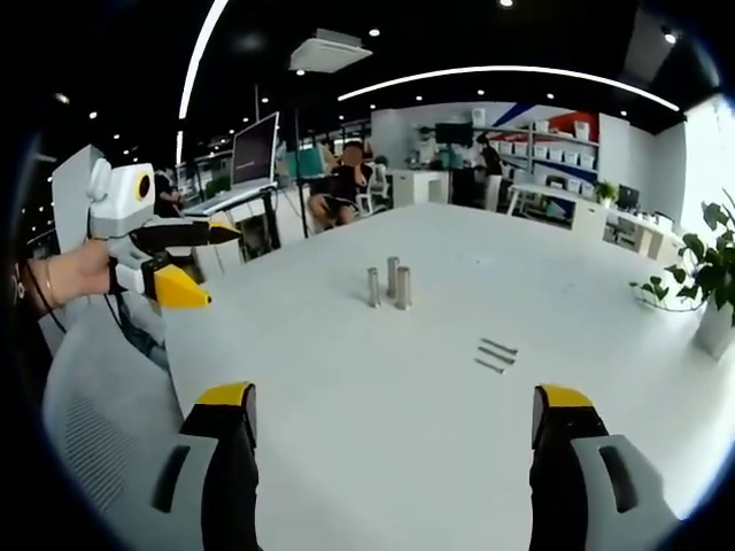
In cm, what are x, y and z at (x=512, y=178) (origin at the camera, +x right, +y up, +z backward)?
(266.7, 209.0, -416.3)

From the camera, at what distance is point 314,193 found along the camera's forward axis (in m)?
2.43

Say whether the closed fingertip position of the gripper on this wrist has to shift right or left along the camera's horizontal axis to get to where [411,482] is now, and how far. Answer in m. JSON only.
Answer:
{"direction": "right", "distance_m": 0.020}

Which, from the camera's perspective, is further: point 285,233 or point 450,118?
point 450,118

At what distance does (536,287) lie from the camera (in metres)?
0.41

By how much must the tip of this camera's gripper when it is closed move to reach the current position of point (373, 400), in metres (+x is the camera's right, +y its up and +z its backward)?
(-0.013, -0.061, -0.105)

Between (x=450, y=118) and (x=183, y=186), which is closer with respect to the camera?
(x=183, y=186)

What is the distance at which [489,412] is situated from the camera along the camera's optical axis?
0.20 meters

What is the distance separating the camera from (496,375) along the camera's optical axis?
0.24 meters

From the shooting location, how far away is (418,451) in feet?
0.57

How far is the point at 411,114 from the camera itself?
4.86m

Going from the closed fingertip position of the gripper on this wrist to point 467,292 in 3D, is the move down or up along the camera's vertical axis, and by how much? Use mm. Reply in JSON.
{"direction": "up", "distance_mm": 42}

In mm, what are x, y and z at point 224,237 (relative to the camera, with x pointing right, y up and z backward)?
(-173, 48, -224)

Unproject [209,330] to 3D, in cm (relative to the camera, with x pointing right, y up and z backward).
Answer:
(-28.7, -8.2, -32.5)

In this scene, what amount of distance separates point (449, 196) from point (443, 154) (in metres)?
0.76

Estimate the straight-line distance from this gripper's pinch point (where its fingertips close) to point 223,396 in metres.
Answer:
0.09

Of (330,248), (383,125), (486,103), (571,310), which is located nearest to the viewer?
(571,310)

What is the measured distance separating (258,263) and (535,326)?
0.61 metres

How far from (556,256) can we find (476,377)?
50.9 cm

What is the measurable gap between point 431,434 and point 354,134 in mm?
6250

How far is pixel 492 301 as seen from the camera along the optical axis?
38.0 cm

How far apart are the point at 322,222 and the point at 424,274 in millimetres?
2145

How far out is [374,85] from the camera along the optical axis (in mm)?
3756

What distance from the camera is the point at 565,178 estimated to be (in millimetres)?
3516

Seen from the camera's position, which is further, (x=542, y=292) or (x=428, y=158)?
(x=428, y=158)

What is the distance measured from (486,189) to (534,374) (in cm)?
426.9

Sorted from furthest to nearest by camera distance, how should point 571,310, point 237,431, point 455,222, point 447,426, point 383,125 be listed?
point 383,125 → point 455,222 → point 571,310 → point 447,426 → point 237,431
